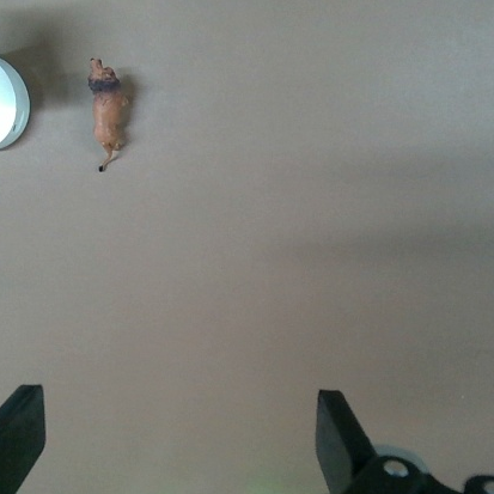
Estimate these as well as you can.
Say whether the arm needs to shift left or right to align with the small brown lion statue.
1. left
2. right
Answer: 1.
Should the gripper go up or down in the onboard camera view so it's aimed squarely at the small brown lion statue?
1. up
2. down
Answer: 1.
In the direction the gripper is pointing, how far off is the small brown lion statue?
1. 56 cm
2. 35 cm
3. 14 cm
4. 22 cm
Answer: 2.
